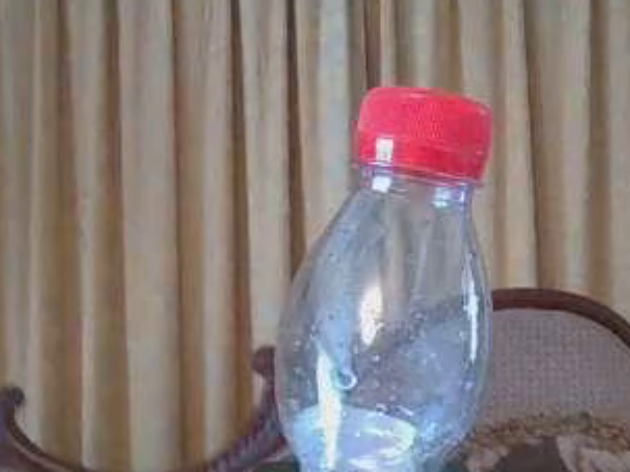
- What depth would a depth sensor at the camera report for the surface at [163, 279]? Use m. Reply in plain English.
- Estimated at 2.22 meters.
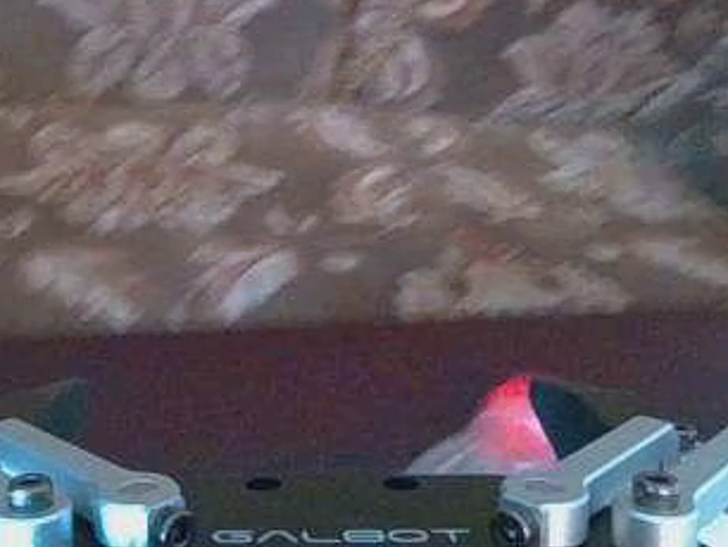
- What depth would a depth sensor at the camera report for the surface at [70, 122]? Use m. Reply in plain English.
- Estimated at 1.17 meters.
